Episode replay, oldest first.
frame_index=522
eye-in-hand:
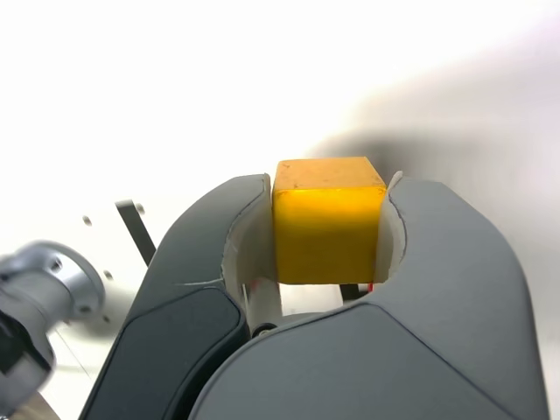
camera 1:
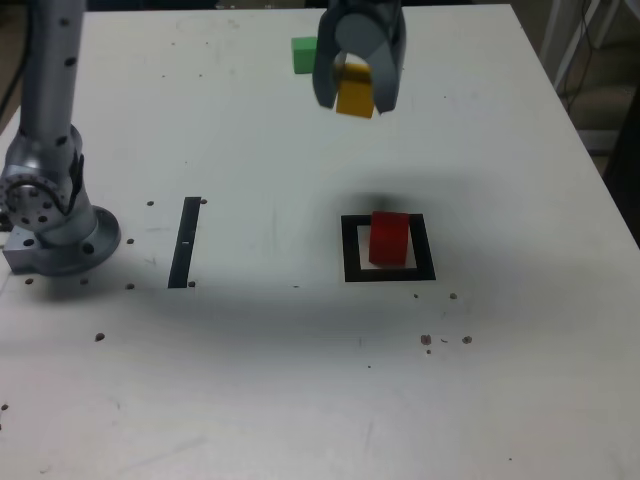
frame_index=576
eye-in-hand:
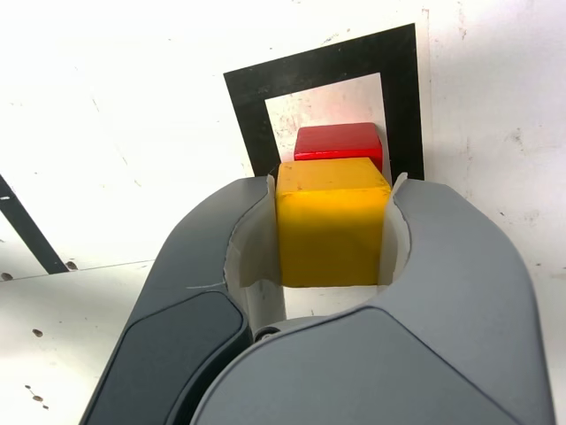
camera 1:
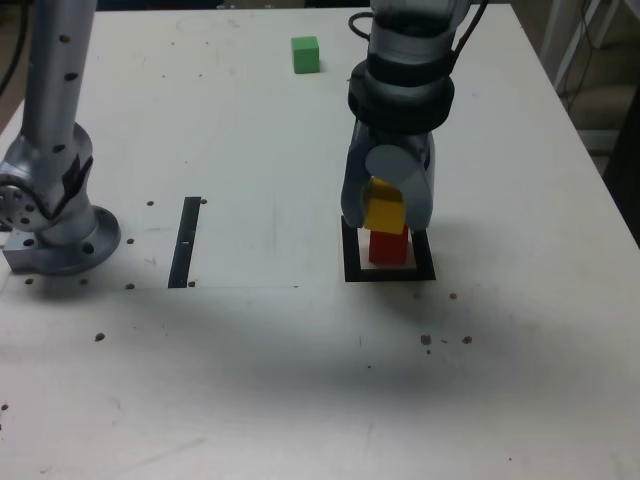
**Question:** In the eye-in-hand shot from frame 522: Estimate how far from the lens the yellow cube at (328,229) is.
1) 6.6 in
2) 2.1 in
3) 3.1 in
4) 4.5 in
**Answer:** 4

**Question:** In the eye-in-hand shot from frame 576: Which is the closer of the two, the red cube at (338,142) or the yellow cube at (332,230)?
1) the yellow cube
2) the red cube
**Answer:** 1

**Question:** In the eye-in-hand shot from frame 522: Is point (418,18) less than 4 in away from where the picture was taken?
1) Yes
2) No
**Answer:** 2

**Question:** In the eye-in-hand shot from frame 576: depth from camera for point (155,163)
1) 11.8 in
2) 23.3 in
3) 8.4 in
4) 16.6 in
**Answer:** 3

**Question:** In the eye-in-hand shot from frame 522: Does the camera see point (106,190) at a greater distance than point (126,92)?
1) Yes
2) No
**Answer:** 1

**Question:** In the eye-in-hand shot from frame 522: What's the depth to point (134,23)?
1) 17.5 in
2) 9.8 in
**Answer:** 2

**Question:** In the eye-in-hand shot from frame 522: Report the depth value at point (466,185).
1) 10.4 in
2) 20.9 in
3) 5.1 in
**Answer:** 1

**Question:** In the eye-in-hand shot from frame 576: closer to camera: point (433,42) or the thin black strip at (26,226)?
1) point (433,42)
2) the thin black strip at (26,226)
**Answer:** 1

